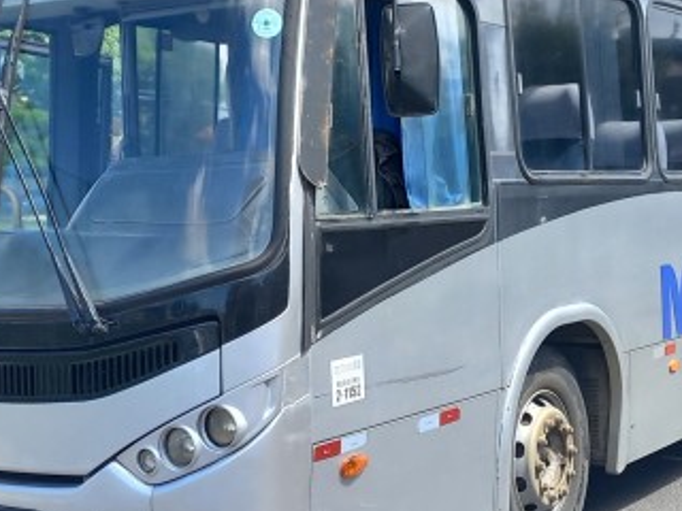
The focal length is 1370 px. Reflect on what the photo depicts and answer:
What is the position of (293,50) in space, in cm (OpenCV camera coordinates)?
(-17, -73, 485)

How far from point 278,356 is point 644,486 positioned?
464cm

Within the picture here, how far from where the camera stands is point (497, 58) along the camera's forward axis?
6.20 meters

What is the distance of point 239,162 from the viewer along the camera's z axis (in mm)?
4864

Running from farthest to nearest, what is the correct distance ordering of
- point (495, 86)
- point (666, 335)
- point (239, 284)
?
1. point (666, 335)
2. point (495, 86)
3. point (239, 284)

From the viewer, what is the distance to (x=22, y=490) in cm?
490

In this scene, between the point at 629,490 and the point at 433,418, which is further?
the point at 629,490

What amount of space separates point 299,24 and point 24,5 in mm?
1157

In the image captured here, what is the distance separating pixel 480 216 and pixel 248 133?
1431mm

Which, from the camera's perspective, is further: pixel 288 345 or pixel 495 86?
pixel 495 86

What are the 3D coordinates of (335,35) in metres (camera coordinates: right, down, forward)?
(-0.02, -0.80, 4.99)

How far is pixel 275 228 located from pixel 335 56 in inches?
30.1

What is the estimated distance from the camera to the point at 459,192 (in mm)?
5856

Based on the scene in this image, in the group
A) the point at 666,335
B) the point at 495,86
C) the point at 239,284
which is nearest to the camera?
the point at 239,284

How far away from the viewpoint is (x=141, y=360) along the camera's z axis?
474cm

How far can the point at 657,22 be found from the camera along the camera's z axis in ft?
25.7

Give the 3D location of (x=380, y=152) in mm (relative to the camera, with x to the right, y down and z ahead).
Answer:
(157, -412, 5467)

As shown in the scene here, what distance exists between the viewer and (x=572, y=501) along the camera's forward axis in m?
6.84

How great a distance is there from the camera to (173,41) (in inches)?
204

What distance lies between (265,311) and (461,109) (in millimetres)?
1677

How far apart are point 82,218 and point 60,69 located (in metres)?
0.67

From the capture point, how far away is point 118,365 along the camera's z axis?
4.77m

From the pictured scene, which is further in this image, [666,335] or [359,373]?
[666,335]
